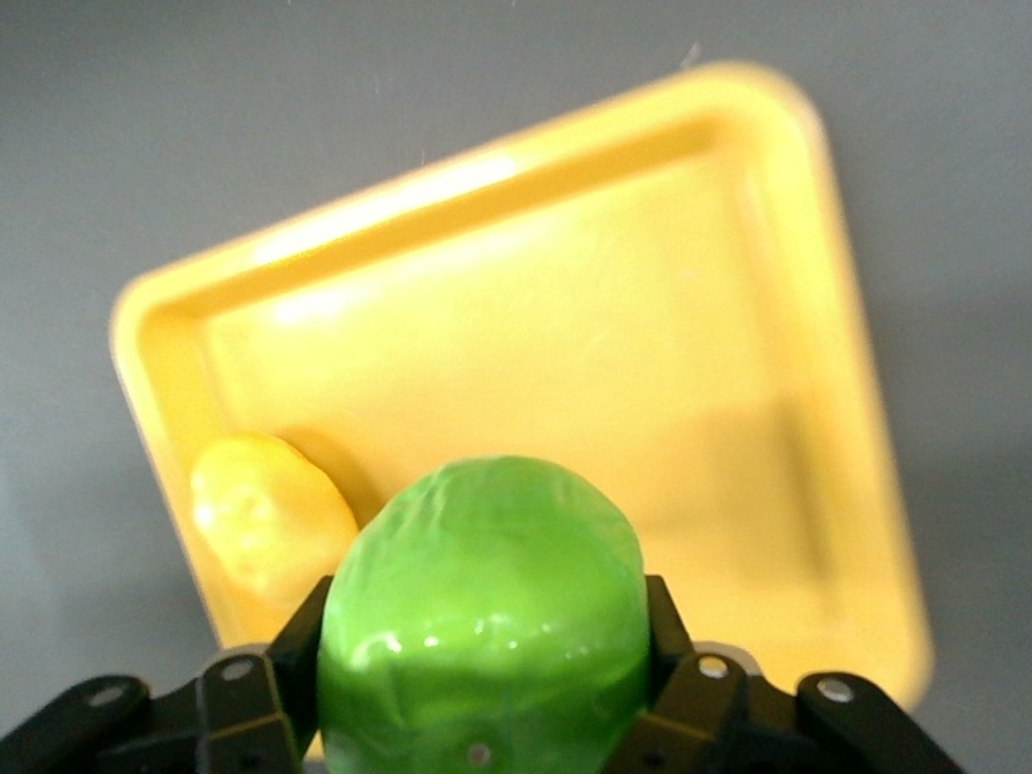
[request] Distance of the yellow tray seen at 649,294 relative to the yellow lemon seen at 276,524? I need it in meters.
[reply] 0.196 m.
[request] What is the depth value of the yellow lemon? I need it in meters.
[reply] 0.285 m.
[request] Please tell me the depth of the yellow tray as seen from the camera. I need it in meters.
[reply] 0.262 m.
